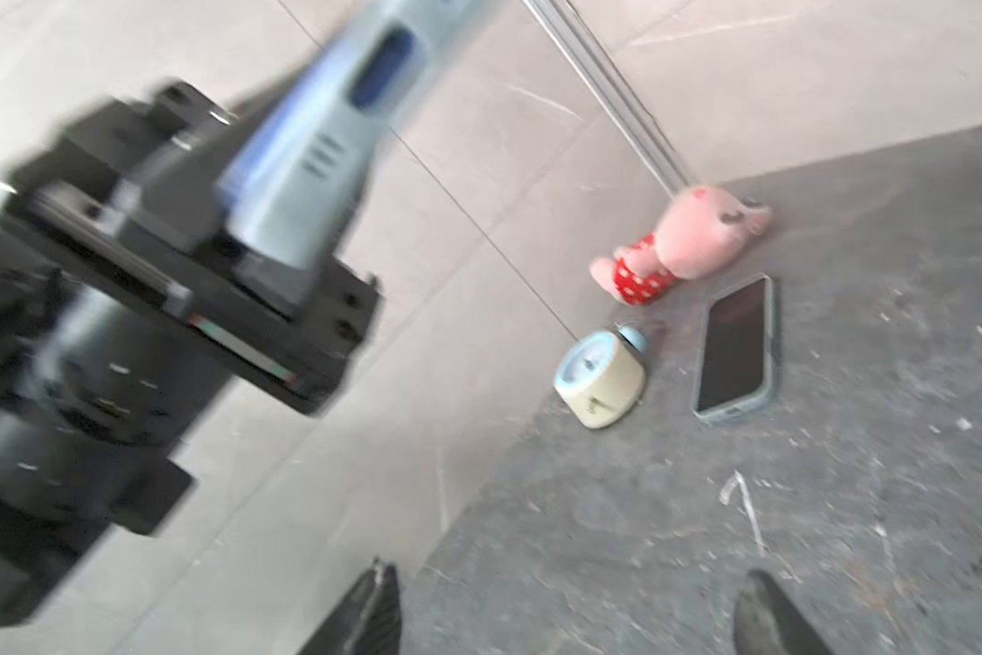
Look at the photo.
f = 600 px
Prompt: Taking the top-left corner as the origin, which would have the maximum y pixel coordinate, the plush toy or the phone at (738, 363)?
Response: the phone

Prompt: If the plush toy were slid sideways to the farther side edge of the photo, which edge would it reach, right or left?
Response: left

Prompt: In photo terms, if a rope tied to the phone is pulled rightwards, does the phone move toward the centre or away from the centre?
Response: away from the centre

